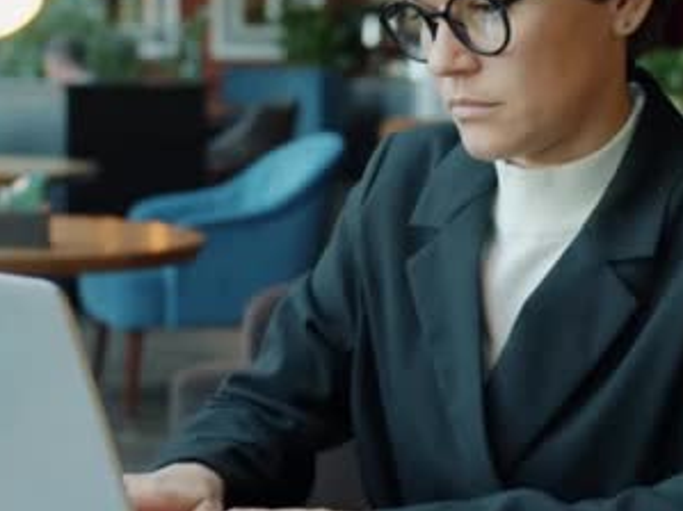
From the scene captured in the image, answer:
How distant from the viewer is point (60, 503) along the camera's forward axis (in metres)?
0.88

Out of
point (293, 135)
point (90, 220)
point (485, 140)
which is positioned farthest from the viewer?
point (293, 135)

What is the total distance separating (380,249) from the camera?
1.60 m

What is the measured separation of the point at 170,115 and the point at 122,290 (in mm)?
2758

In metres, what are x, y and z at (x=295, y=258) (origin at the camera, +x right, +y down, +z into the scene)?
(-0.15, 0.01, 5.69)

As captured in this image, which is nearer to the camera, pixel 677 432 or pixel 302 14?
pixel 677 432

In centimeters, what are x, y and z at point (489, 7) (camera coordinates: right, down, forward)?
(12, -20, 135)

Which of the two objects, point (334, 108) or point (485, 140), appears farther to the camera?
point (334, 108)

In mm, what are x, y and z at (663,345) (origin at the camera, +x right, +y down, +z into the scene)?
(270, 76, 1418)

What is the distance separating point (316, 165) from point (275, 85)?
31.0 feet

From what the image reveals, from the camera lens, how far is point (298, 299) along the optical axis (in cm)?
167

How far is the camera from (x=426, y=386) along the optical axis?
153 cm

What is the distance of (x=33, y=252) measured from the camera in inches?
165

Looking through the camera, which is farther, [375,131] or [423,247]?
[375,131]

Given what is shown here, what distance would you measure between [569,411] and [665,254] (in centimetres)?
16

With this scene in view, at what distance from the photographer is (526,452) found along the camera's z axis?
1.48 meters

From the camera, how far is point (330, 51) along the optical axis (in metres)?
15.2

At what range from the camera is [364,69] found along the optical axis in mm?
16138

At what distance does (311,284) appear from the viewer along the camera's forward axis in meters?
1.67

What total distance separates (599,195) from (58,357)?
76 centimetres

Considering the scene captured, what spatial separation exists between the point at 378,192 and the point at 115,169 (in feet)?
21.3

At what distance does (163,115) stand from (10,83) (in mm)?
751

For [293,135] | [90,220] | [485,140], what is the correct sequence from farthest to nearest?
[293,135] → [90,220] → [485,140]
